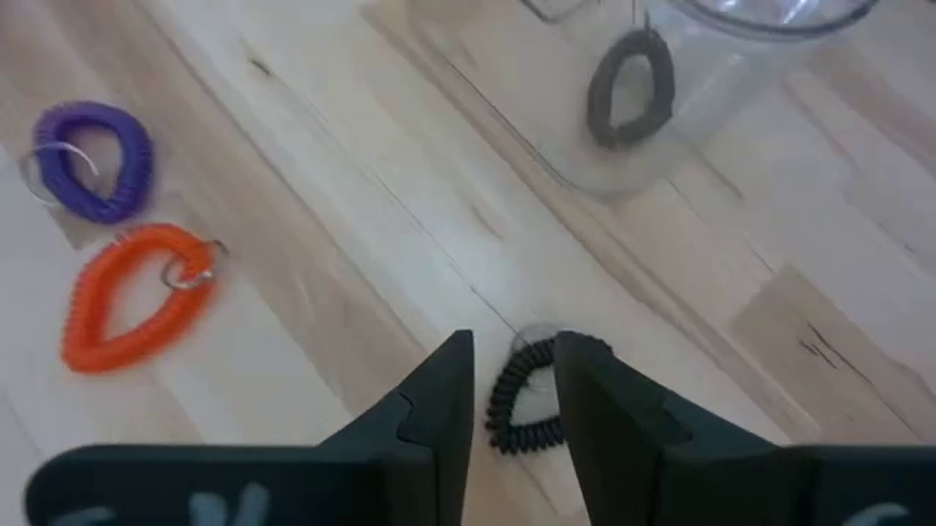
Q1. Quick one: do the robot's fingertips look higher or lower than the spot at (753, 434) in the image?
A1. higher

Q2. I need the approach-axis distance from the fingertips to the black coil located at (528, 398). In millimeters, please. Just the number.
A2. 48

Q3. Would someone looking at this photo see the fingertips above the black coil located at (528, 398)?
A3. yes

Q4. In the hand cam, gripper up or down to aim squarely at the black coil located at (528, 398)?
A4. down

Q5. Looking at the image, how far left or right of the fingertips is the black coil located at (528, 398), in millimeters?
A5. 11 right

